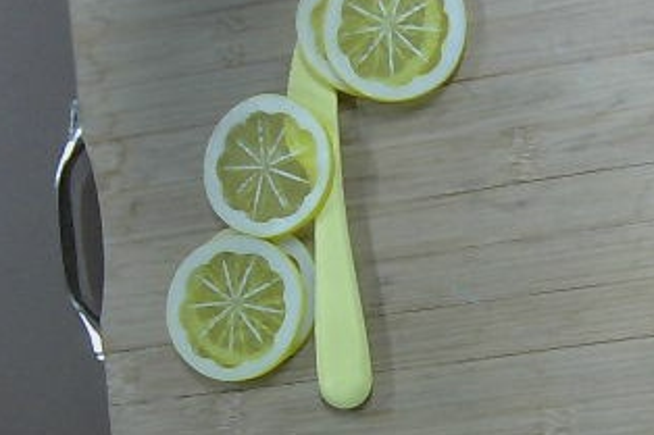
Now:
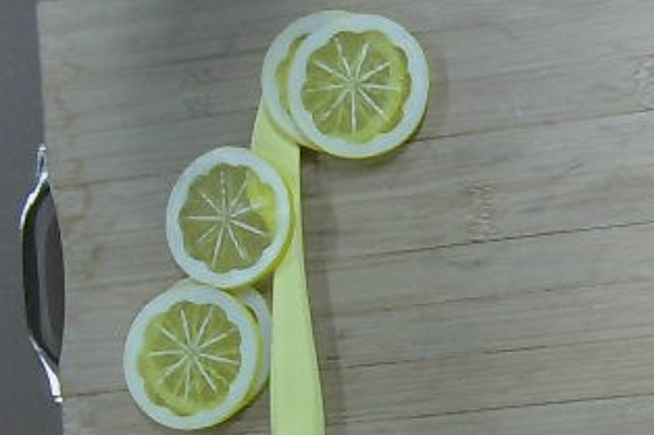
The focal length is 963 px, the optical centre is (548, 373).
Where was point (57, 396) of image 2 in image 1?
[99, 353]
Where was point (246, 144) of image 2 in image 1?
[283, 91]
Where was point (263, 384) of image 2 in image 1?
[308, 332]
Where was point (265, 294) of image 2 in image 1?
[307, 242]
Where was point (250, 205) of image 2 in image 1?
[289, 152]
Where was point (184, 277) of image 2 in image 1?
[224, 228]
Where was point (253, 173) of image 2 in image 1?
[291, 120]
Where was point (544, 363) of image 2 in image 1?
[592, 302]
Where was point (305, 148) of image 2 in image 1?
[342, 93]
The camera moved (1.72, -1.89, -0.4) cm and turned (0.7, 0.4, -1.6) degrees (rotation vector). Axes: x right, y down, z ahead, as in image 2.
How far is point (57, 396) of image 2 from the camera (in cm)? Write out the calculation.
Match in image 1: (99, 353)
Lens distortion: small
Without the rotation = (99, 353) rotated by (-0.7, -0.4, 1.6) degrees = (91, 352)
Disparity in y = 352 - 396 = -44 px
Pixels from centre = 352 - 373 = -21 px
Depth = (focal length · move down - pixels from centre · move ahead) / disparity = (963 · (-1.89) - (-21) · (-0.4)) / (-44) = (-1820.07 - 8.4) / (-44) = -1828.47 / (-44) = 41.6 cm
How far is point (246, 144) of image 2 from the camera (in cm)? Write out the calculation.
Match in image 1: (283, 91)
Lens distortion: small
Without the rotation = (283, 91) rotated by (-0.7, -0.4, 1.6) degrees = (285, 96)
Disparity in y = 96 - 144 = -48 px
Pixels from centre = 96 - 373 = -277 px
Depth = (focal length · move down - pixels from centre · move ahead) / disparity = (963 · (-1.89) - (-277) · (-0.4)) / (-48) = (-1820.07 - 110.8) / (-48) = -1930.87 / (-48) = 40.2 cm
